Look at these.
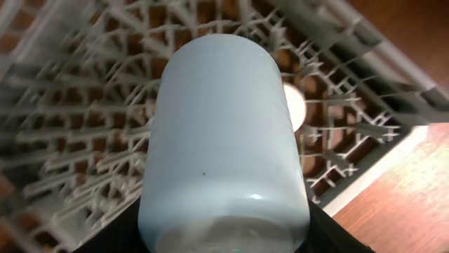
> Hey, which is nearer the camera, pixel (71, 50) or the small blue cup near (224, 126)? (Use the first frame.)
The small blue cup near (224, 126) is nearer.
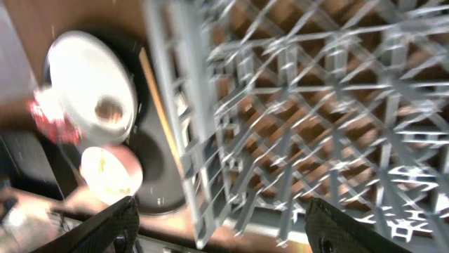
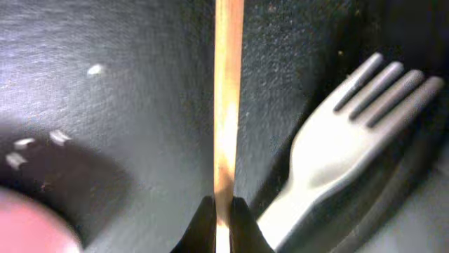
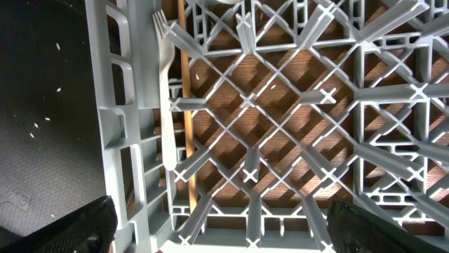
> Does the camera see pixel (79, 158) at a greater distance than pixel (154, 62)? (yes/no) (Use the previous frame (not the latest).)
yes
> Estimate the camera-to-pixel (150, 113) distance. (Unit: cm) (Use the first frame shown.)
I'd say 34.7cm.
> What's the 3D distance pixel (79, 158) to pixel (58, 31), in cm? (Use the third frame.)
It's about 6.3cm.
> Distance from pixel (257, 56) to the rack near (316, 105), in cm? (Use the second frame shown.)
Roughly 8.9cm.
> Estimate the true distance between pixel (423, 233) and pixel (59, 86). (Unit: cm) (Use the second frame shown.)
I'd say 60.3cm.
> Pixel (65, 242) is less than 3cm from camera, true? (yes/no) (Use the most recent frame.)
no
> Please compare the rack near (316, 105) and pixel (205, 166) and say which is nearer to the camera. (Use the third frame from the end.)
I'd say the rack near (316, 105).
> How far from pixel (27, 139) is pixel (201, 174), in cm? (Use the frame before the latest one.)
The distance is about 8.7cm.
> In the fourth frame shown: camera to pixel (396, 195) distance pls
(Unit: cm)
It's 22.0cm away.
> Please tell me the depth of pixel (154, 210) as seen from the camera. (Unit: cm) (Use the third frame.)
13.4cm, roughly.
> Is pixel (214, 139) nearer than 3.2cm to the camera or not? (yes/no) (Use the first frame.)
no
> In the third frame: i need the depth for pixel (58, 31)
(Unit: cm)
Approximately 8.0cm.
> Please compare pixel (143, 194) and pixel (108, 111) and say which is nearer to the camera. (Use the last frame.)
Pixel (108, 111) is closest.
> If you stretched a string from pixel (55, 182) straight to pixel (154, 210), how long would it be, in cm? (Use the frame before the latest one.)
~5.7cm
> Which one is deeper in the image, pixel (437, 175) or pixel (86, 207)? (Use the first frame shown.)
Pixel (86, 207) is the farther one.
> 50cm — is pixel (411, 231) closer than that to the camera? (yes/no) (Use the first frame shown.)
yes
